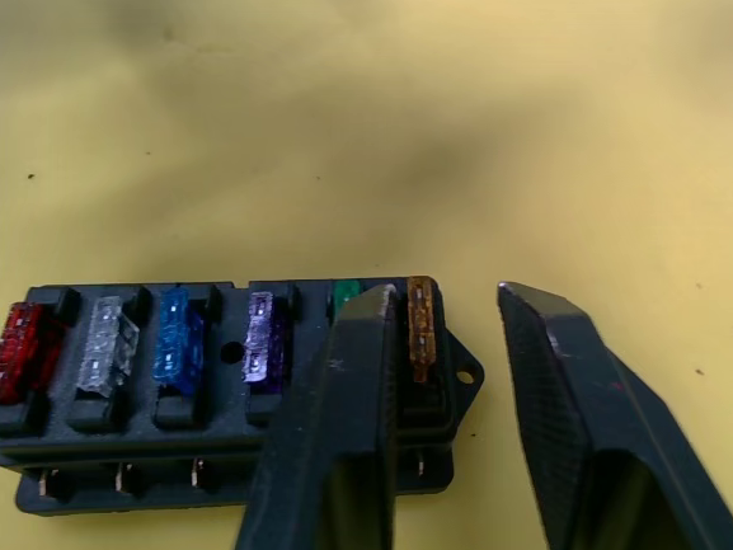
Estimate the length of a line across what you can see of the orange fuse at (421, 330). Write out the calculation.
True size ≈ 2.2 cm
Edges: (419, 277), (424, 382)
Size in pixels = sqrt((424 - 419)^2 + (382 - 277)^2) = 105 px
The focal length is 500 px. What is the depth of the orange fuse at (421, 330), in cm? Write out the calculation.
Depth = focal length * true size / size in pixels = 500 * 2.2 / 105 = 10.5 cm
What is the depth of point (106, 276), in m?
0.144
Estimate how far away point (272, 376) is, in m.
0.095
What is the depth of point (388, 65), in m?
0.196
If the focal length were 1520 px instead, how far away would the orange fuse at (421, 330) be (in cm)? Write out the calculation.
Depth = focal length * true size / size in pixels = 1520 * 2.2 / 105 = 31.8 cm
